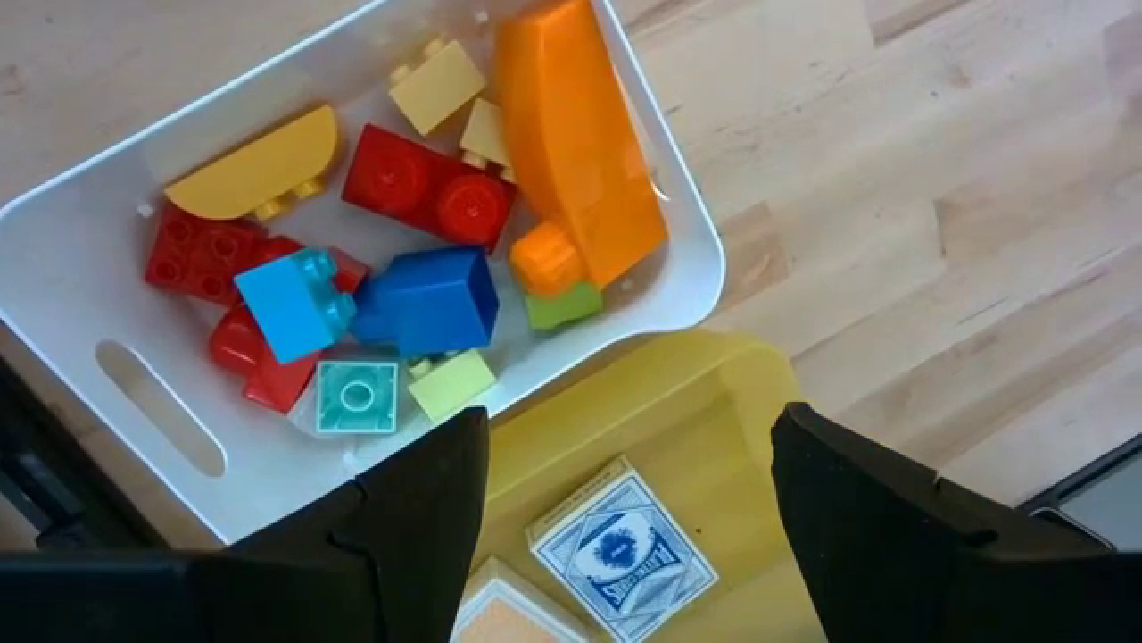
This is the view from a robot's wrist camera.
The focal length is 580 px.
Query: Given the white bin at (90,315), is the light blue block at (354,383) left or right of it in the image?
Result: Right.
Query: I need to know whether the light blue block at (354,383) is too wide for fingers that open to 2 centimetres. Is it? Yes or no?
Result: Yes.
